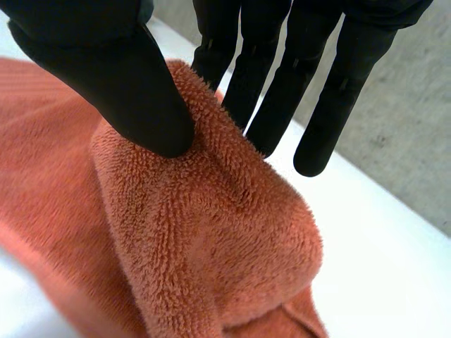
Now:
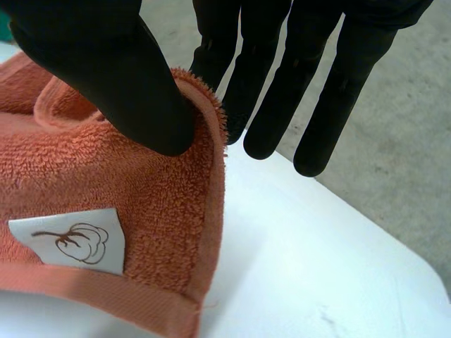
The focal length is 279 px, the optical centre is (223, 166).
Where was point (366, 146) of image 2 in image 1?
out of view
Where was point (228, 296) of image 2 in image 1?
out of view
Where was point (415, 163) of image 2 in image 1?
out of view
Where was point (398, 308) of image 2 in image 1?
out of view
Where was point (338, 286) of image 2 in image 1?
out of view
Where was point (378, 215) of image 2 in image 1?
out of view
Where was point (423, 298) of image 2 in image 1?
out of view
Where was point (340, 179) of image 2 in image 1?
[438, 204]
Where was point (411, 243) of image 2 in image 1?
out of view
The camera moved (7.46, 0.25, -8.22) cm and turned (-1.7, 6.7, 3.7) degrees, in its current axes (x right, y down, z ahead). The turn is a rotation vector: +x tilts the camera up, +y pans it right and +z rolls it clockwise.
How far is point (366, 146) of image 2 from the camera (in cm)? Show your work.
Same point in image 1: out of view, so can't triangulate
Depth by eye ≈ 61.9 cm
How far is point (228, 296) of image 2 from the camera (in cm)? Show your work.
Same point in image 1: out of view, so can't triangulate
Depth by eye ≈ 30.2 cm
